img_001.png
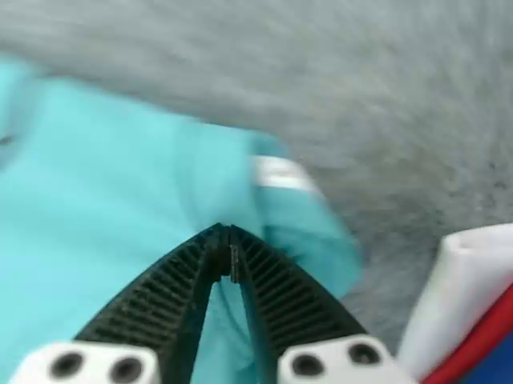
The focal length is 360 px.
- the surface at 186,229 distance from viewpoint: 129 mm
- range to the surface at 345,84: 114 mm
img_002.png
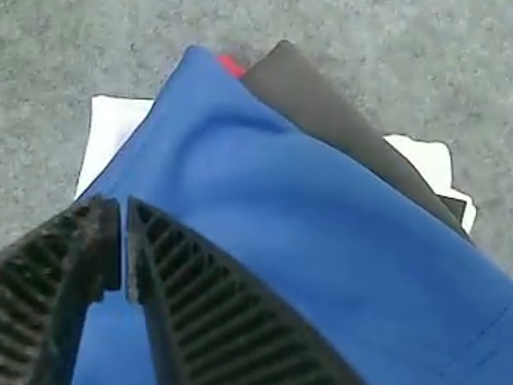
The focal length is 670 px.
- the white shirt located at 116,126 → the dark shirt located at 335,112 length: 91 mm
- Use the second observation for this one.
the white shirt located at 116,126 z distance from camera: 277 mm
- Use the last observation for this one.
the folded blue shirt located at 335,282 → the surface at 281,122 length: 58 mm
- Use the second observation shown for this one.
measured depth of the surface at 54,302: 101 mm
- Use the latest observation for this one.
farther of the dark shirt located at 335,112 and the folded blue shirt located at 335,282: The dark shirt
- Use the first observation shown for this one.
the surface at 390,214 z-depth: 129 mm
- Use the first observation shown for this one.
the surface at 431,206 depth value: 127 mm
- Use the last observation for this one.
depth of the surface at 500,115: 344 mm
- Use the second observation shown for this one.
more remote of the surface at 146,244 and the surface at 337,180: The surface at 337,180
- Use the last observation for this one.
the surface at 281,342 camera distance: 97 mm
